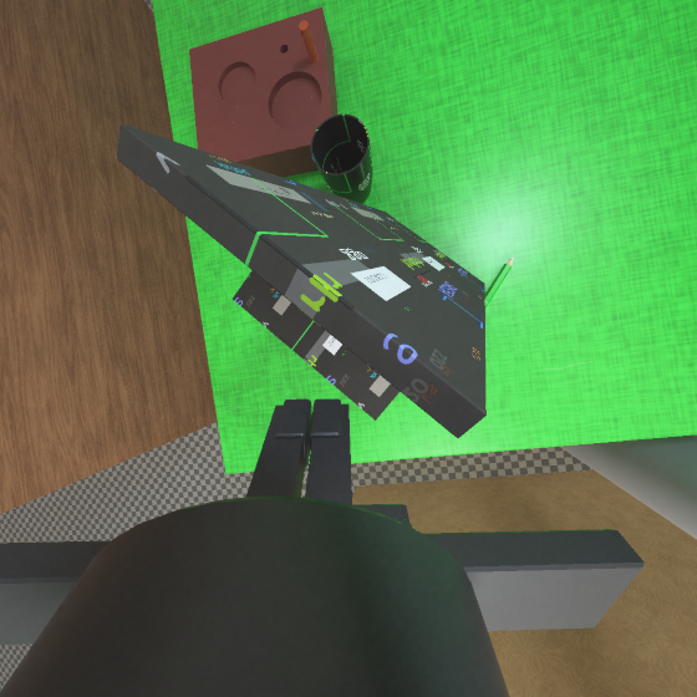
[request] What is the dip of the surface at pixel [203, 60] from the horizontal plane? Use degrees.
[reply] ~0 deg
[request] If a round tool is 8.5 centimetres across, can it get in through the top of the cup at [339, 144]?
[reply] no
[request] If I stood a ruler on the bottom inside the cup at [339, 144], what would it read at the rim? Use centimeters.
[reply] ~6.2 centimetres
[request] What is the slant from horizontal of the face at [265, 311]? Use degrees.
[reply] ~0 deg
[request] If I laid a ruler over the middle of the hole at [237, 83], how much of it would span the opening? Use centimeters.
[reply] ~4.1 centimetres
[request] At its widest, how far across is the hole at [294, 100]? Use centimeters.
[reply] ~5.3 centimetres
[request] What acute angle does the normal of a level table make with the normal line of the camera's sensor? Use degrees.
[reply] ~11 deg
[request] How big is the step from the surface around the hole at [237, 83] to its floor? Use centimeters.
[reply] ~0.5 centimetres
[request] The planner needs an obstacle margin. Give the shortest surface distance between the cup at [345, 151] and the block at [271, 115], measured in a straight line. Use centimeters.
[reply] ~0.6 centimetres
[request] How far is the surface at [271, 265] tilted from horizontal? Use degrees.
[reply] ~22 deg
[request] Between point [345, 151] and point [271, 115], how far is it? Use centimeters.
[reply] ~8.4 centimetres
